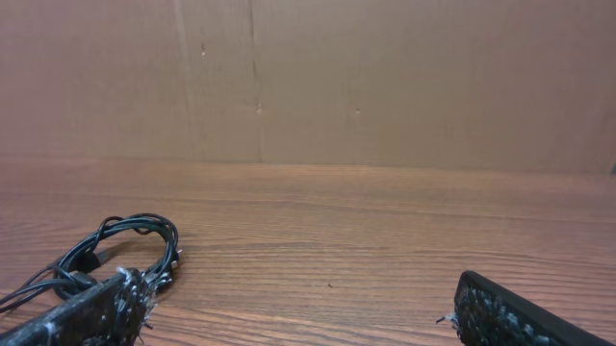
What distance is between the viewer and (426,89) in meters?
0.56

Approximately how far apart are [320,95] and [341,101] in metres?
0.04

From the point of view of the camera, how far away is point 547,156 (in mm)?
577

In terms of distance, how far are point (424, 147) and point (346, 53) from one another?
23.3 cm

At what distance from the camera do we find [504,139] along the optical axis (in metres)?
0.57

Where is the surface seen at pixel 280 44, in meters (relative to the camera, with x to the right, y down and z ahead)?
(-0.044, -0.229, 0.561)

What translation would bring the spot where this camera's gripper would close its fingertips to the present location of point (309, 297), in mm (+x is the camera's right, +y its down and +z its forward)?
(5, 97, 232)

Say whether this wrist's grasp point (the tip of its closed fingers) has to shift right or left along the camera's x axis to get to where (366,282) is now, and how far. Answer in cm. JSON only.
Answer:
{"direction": "right", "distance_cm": 6.8}

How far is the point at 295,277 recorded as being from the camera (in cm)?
35.5

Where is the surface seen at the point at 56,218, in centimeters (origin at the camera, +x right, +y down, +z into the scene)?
(-38.6, 7.3, 47.9)

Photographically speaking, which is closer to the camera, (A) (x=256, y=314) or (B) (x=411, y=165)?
(A) (x=256, y=314)

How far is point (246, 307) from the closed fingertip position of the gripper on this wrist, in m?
0.25

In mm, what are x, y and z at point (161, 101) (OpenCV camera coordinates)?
(-294, -143, 635)

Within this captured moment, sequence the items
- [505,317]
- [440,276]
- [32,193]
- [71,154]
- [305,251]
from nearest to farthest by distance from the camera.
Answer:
[505,317], [440,276], [305,251], [32,193], [71,154]

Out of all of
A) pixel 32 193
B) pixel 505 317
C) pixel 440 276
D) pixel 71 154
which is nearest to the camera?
pixel 505 317

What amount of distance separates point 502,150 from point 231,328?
0.56m

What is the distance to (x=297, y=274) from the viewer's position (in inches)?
14.08

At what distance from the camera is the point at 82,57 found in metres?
0.62

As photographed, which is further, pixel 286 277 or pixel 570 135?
pixel 570 135

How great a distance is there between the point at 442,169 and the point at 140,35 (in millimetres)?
632

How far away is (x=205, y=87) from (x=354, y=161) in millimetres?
330

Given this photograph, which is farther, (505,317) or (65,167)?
(65,167)

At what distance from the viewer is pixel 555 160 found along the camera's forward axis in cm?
57.8

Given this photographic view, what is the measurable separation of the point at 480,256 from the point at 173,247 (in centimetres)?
36.6

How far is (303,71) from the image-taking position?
1.886ft

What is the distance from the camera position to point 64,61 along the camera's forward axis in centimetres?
62.9

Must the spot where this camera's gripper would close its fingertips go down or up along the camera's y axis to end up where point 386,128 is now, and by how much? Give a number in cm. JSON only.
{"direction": "up", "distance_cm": 11.7}
